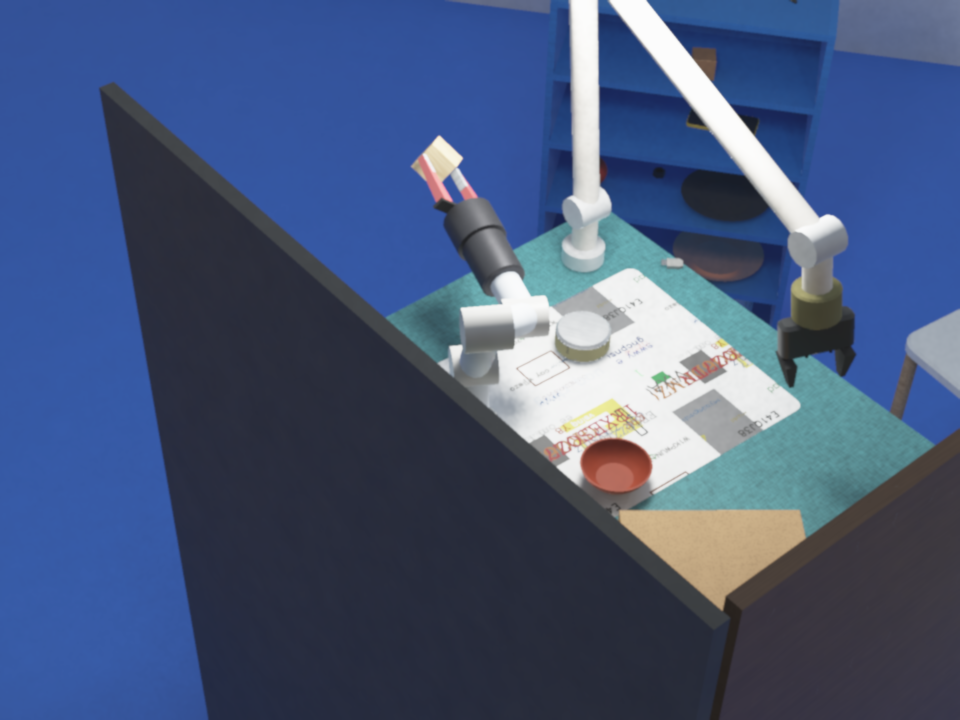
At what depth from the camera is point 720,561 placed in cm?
210.2

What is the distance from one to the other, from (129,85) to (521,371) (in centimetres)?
254.6

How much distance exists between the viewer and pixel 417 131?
4456 millimetres

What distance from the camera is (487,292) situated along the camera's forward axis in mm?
2333

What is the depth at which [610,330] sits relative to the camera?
96.04 inches

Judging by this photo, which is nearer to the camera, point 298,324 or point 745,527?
point 298,324

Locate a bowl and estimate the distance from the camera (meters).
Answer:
(616, 465), 2.278 meters

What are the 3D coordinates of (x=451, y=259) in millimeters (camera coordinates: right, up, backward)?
(-72, 254, -4065)

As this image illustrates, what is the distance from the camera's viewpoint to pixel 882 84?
466.5cm

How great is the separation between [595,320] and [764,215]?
1294 millimetres

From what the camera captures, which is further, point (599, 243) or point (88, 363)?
point (88, 363)

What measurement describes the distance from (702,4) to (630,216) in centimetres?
53.9

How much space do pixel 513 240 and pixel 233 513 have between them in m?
2.022

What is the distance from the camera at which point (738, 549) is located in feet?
6.946

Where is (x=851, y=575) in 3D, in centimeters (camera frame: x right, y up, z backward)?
(34.7, -20.1, -150.5)

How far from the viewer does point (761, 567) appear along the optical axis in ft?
6.877

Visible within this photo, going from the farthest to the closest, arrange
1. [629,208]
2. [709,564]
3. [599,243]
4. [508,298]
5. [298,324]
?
[629,208]
[599,243]
[508,298]
[709,564]
[298,324]

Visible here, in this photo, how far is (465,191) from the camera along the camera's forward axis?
2466mm
